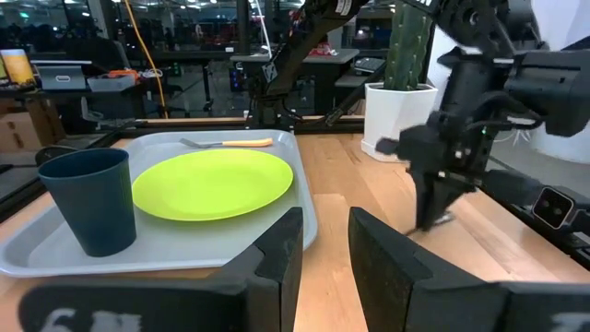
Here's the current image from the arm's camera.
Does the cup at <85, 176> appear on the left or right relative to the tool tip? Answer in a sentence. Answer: It's left for the cup at <85, 176>.
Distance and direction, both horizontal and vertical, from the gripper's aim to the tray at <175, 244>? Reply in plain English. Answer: 15.6 centimeters to the left and 15.0 centimeters down, then it's aligned.
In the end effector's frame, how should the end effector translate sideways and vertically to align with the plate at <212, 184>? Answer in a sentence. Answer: Aligning the claw with the plate at <212, 184> in the gripper's own frame takes 15.1 centimeters to the left and 13.6 centimeters down.
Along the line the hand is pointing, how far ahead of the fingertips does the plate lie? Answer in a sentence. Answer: I'd say 35.4 centimeters.
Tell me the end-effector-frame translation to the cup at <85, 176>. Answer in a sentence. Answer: Measured from the fingertips in the gripper frame, the cup at <85, 176> lies 21.5 centimeters to the left, 4.9 centimeters down and 16.8 centimeters forward.
